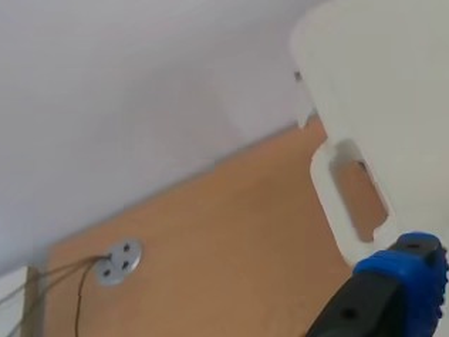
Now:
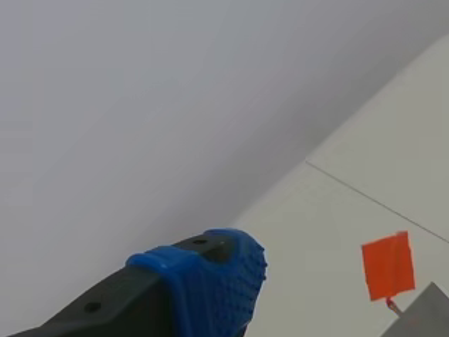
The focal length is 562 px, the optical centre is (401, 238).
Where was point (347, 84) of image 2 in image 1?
out of view
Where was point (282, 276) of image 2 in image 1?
out of view
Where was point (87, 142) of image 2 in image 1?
out of view
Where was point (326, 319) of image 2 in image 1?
out of view
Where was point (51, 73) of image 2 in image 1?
out of view
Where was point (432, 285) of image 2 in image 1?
out of view
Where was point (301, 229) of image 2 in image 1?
out of view
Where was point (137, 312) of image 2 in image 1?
on the gripper
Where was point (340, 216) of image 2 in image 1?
out of view
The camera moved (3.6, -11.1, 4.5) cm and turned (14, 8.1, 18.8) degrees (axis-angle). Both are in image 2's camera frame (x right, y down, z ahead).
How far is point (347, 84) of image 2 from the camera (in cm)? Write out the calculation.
In image 1: out of view, so can't triangulate
Estimated depth: about 78.6 cm
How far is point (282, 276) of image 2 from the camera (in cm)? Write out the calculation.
In image 1: out of view, so can't triangulate
Estimated depth: about 50.6 cm
